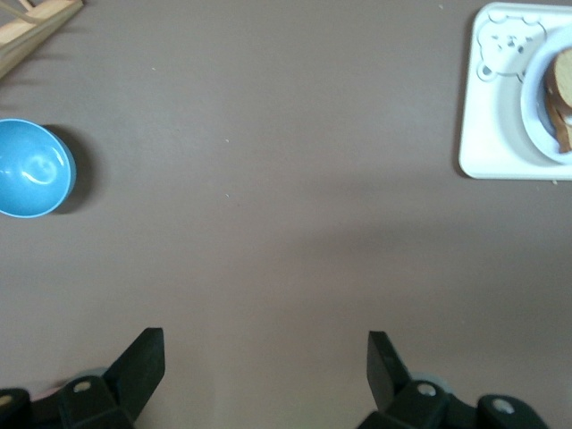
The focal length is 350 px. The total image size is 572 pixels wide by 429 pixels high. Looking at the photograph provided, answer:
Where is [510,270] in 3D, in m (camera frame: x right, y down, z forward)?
(0.400, 0.094, 0.619)

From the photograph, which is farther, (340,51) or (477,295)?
(477,295)

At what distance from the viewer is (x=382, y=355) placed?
0.13 meters

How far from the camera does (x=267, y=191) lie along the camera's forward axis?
55.8 cm

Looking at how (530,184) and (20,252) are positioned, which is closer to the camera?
(20,252)

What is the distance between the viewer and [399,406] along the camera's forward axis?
10.0 cm

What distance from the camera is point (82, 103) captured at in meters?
0.51

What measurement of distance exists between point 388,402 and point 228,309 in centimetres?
49.5

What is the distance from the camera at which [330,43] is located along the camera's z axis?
52.8 centimetres

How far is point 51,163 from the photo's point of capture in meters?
0.50

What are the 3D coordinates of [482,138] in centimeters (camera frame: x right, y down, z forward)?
(32.3, -13.2, 57.4)

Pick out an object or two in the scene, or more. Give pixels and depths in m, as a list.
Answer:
- tray (497, 108): 0.568 m

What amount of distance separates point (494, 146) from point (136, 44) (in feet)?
1.93

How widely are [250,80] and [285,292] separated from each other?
34.6 cm

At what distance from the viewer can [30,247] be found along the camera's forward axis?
0.54 metres

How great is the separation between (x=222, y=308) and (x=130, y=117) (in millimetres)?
336

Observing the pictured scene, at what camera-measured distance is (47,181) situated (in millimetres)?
507
